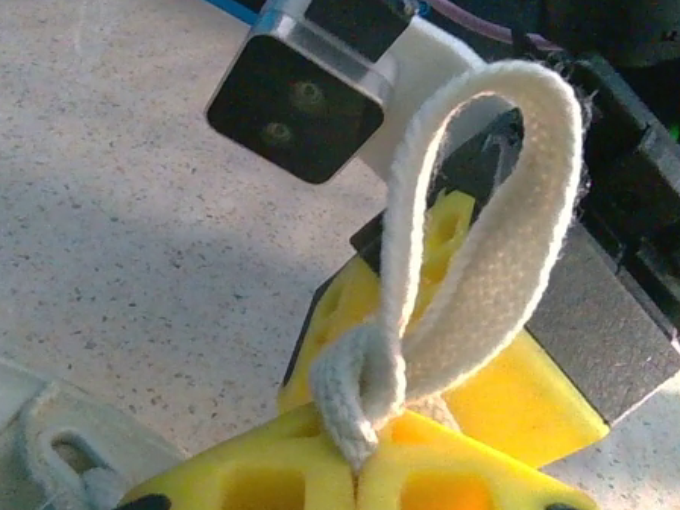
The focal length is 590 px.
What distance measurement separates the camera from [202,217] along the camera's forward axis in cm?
30.6

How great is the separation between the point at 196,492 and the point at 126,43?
1.434 feet

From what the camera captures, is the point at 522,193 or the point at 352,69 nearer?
the point at 522,193

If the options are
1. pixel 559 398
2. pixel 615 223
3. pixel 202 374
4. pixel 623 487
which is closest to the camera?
pixel 559 398

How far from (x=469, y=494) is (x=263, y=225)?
0.868 feet

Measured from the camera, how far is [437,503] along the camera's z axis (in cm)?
7.4

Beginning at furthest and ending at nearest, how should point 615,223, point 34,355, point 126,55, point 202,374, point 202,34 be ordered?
point 202,34, point 126,55, point 202,374, point 34,355, point 615,223

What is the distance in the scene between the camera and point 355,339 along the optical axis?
0.08 m

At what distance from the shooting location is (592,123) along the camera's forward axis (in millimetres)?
137

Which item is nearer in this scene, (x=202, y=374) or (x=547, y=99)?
(x=547, y=99)

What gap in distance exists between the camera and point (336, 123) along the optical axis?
0.519 feet

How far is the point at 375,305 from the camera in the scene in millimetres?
146

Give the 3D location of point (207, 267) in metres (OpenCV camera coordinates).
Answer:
(-0.062, 0.006, 0.277)

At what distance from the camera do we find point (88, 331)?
0.718ft

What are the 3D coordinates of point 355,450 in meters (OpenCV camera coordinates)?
(0.002, 0.024, 0.074)

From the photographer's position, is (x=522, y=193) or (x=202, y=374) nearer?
(x=522, y=193)

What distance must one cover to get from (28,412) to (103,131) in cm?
23.4

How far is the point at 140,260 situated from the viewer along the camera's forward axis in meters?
0.26

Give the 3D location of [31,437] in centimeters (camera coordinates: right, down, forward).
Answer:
(-6.3, 3.7, 12.3)

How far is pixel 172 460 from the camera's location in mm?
143

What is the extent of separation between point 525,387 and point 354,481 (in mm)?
44

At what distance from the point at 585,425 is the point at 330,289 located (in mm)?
80

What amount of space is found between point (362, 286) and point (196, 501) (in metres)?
0.09
